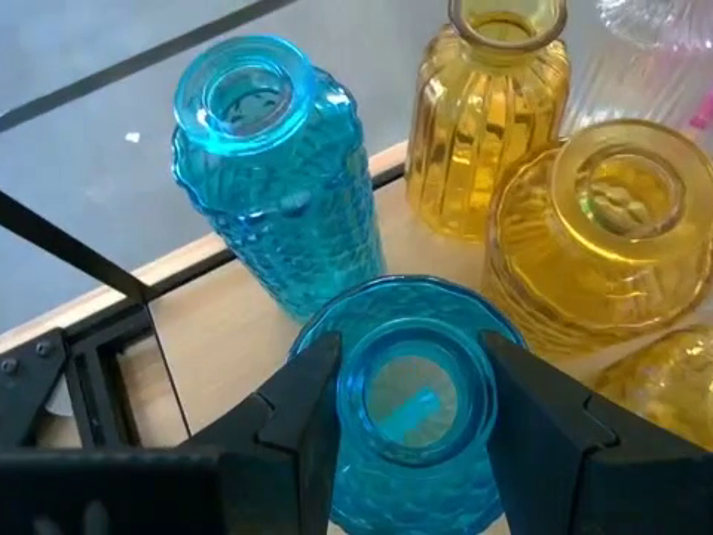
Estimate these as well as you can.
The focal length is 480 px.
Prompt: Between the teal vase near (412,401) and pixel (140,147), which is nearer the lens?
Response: teal vase near (412,401)

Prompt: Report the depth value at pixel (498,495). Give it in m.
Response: 0.093

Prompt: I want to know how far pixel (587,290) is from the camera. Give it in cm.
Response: 14.0

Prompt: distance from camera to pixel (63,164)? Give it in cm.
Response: 149.6

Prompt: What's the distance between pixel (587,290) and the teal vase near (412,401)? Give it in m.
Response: 0.077

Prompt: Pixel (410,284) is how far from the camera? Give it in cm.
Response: 10.7

